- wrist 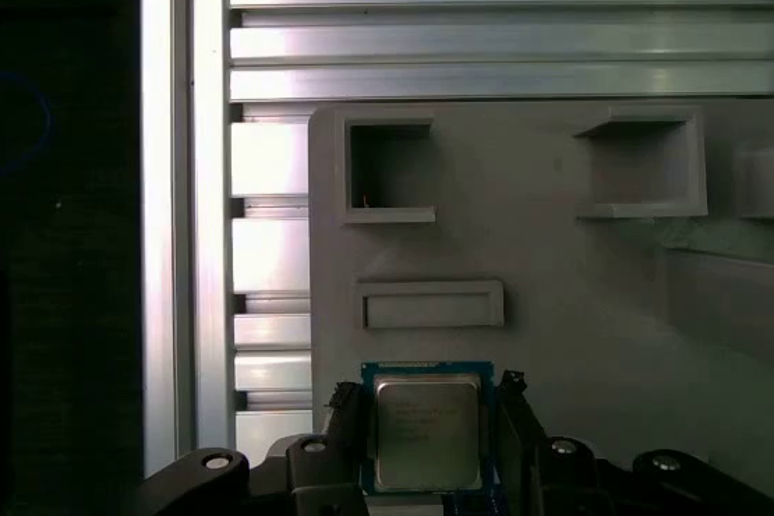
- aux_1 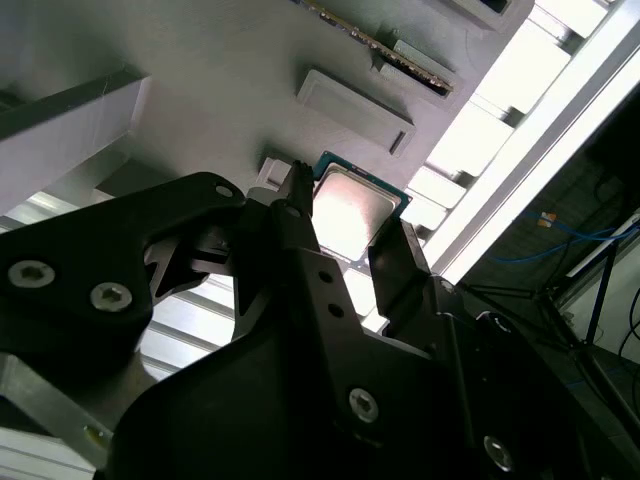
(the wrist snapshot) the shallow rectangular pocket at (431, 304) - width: 1.8 centimeters
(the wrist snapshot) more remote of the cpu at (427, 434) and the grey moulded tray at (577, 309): the grey moulded tray
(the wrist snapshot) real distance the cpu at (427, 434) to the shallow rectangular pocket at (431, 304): 6.8 centimeters
